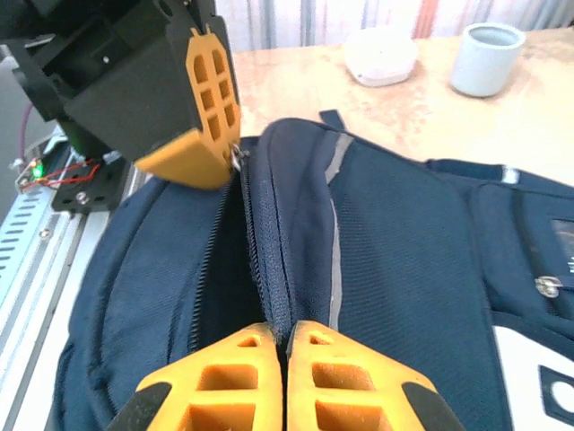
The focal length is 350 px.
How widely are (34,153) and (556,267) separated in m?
0.566

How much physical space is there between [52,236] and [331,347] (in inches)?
14.84

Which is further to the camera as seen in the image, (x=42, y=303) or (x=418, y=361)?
(x=42, y=303)

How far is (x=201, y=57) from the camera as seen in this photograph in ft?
0.461

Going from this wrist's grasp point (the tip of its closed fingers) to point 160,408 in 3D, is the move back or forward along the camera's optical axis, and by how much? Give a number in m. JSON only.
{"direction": "back", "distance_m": 0.038}

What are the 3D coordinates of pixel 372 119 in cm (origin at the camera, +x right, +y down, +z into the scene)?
(11.3, -12.7, 47.0)

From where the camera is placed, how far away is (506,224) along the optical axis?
28.4 centimetres

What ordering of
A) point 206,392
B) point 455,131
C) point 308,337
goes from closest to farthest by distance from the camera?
point 206,392 → point 308,337 → point 455,131

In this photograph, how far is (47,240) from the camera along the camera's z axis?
1.164ft

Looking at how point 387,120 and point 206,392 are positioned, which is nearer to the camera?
point 206,392

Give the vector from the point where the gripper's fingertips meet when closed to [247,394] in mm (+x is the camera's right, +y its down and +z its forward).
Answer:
(-8, -5, -34)

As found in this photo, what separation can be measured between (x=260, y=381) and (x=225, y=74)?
14.1cm

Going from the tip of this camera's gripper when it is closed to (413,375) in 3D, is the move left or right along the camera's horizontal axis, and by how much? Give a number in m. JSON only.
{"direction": "right", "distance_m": 0.023}

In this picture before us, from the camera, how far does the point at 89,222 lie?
1.205 ft

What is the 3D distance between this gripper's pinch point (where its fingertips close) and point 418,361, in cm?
12.4

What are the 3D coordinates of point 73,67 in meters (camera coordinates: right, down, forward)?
(-0.074, -0.050, 0.118)

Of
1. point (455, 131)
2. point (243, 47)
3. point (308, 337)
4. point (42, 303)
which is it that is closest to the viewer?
point (308, 337)

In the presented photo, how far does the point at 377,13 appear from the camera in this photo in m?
0.649

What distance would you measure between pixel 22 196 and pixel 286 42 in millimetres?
516

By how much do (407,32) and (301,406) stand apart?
30.29 inches

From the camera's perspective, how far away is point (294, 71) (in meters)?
0.561

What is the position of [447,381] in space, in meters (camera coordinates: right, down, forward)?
(0.085, 0.090, 0.187)

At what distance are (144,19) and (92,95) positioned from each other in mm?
31

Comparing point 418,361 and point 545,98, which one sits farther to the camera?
point 545,98

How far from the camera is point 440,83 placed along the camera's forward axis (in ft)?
1.720

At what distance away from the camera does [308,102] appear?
50.2 cm

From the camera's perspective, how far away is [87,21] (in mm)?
111
